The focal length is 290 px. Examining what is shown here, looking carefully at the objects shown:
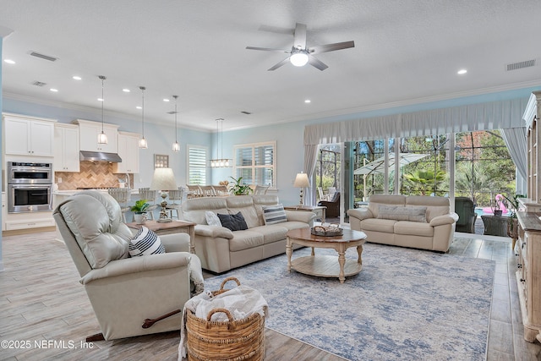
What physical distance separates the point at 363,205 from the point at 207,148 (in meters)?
5.87

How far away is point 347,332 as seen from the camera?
229 centimetres

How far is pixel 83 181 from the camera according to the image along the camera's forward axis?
24.5 ft

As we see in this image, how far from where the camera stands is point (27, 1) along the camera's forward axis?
2906 mm

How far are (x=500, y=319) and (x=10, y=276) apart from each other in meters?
5.23

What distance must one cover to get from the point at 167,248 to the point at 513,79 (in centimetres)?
607

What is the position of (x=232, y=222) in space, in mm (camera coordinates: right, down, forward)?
(-554, 623, 4309)

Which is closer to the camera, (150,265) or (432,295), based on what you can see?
(150,265)

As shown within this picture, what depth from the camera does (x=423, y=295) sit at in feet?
9.93

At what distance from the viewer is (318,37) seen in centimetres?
362

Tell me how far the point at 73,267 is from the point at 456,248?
19.6ft

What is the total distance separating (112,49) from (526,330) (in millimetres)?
5288

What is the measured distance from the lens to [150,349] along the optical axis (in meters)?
2.06

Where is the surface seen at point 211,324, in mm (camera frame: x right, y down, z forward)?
(-340, 831, 1690)

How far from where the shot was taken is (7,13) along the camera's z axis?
3113 millimetres

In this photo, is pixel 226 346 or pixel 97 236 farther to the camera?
pixel 97 236

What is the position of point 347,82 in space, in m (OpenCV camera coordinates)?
(1.39, -1.76, 5.26)

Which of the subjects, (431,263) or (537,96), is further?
(431,263)

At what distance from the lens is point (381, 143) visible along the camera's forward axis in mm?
6840

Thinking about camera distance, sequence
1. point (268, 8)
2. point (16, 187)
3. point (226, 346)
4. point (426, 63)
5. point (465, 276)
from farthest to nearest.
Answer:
point (16, 187) > point (426, 63) > point (465, 276) > point (268, 8) > point (226, 346)

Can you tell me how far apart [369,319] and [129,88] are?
565cm

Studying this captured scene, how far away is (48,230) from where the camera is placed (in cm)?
659

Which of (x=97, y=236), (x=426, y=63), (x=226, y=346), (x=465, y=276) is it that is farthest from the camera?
(x=426, y=63)
